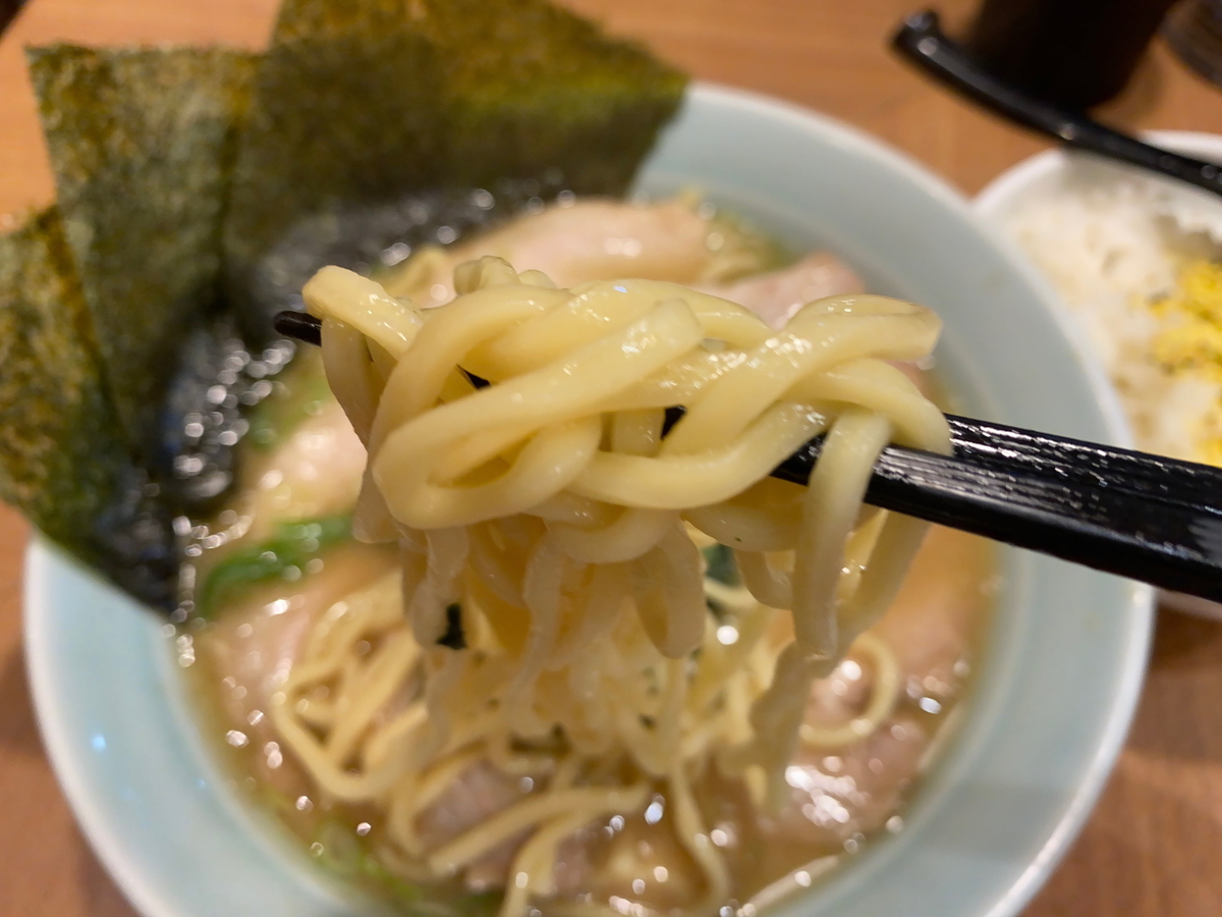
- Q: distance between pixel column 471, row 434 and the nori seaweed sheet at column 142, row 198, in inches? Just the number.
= 4.9
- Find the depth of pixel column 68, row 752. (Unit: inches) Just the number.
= 6.7
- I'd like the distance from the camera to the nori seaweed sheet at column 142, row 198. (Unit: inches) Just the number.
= 8.4
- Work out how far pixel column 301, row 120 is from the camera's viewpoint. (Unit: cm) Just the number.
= 23.6
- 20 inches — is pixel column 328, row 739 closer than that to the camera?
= Yes.
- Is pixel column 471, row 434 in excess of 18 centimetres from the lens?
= No.
